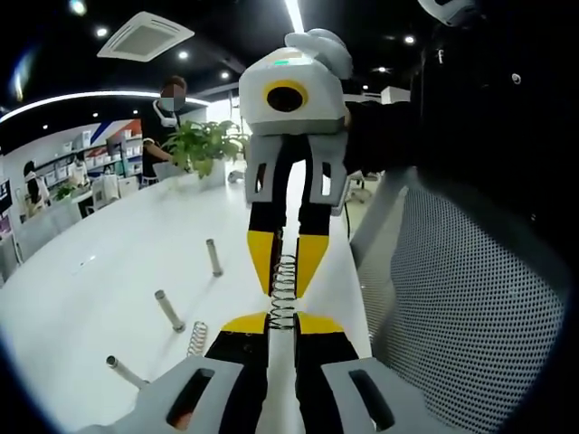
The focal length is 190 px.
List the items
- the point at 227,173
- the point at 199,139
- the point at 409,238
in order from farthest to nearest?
the point at 227,173 → the point at 199,139 → the point at 409,238

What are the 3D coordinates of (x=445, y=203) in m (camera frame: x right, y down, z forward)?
(0.180, -0.023, 0.160)

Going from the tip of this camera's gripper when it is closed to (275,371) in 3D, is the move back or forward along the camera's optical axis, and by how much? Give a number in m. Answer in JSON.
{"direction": "forward", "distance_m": 0.020}

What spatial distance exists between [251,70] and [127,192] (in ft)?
10.888

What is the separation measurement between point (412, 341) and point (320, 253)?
14.4 centimetres

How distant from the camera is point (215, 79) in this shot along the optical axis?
131.37 inches

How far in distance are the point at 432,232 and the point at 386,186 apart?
13.3 centimetres

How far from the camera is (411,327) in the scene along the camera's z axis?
0.148 metres

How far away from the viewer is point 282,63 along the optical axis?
88 millimetres

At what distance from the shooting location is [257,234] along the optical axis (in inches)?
5.37

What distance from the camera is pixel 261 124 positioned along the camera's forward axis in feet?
0.438

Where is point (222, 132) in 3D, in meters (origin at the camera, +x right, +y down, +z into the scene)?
(-0.270, -0.383, 0.706)

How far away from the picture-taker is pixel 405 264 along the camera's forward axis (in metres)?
0.201

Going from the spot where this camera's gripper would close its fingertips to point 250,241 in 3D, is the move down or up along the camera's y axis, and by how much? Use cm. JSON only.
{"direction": "up", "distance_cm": 4.5}

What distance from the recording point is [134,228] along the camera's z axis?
43.6 cm

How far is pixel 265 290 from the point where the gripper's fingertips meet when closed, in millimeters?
27

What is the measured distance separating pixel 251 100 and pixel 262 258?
0.111 meters

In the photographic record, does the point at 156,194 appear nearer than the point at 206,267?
No

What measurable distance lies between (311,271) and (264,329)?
0.054 m

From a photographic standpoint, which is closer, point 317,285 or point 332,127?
point 332,127

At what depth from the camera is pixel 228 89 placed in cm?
371.5

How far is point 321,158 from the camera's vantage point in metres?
0.139

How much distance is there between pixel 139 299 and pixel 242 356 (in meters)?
0.247

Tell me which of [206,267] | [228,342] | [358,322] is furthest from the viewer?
[206,267]

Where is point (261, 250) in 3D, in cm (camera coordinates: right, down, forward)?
(-1.7, 1.9, 13.4)

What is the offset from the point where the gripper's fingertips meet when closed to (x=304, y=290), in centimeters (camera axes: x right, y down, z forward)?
(0.9, -1.2, 1.1)

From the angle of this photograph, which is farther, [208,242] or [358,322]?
[208,242]
